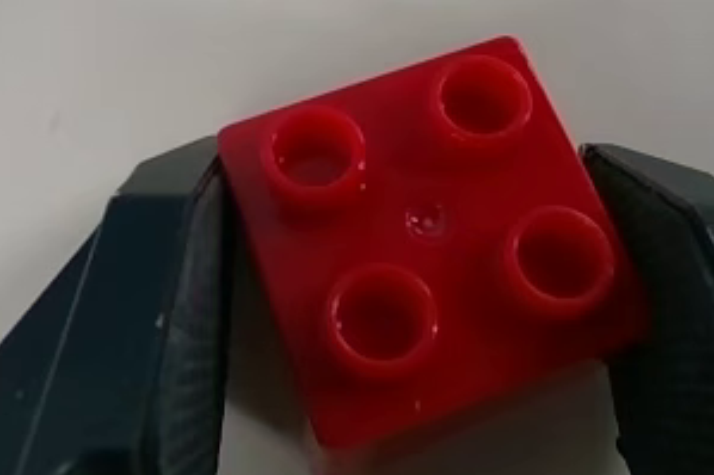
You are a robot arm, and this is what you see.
To pick up the small red block, how wide is it across?
Answer:
Maybe 3.3 cm.
